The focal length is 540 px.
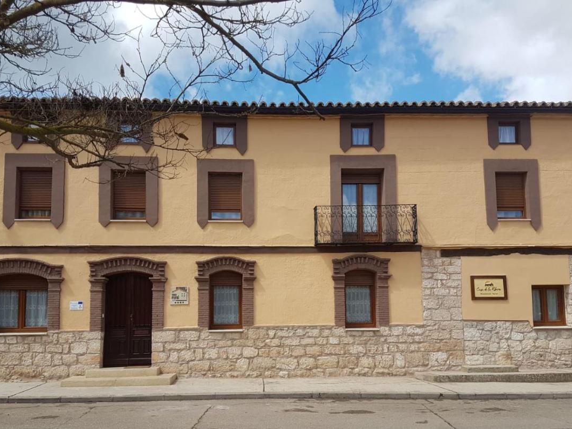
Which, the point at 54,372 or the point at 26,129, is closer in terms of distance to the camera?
the point at 26,129

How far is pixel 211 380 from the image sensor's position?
38.6ft

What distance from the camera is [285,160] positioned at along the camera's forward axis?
42.5 feet

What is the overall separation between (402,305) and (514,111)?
17.7 feet

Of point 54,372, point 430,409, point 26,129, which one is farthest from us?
point 54,372

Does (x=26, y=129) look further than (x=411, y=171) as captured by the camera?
No

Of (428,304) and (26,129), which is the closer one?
(26,129)

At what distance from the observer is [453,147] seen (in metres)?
13.2

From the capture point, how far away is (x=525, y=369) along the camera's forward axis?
12.5 metres

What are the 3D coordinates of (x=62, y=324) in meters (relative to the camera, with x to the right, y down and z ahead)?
(-5.00, 2.46, 12.00)

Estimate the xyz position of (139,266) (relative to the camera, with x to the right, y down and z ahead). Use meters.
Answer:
(-3.33, 1.18, 12.29)

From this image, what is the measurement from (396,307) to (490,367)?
2.38 metres

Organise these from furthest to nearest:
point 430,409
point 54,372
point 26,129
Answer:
1. point 54,372
2. point 430,409
3. point 26,129

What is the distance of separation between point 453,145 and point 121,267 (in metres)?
8.38

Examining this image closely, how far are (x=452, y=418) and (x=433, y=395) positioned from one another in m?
1.84

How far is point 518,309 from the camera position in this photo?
12.8 metres

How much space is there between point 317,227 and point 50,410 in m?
6.71

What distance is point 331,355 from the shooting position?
12.4 metres

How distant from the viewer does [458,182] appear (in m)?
13.2

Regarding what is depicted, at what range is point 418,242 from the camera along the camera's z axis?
1283 centimetres

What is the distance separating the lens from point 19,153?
40.5 feet

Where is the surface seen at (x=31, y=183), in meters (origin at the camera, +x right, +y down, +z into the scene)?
(-5.93, -0.73, 12.48)

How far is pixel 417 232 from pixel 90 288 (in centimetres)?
762
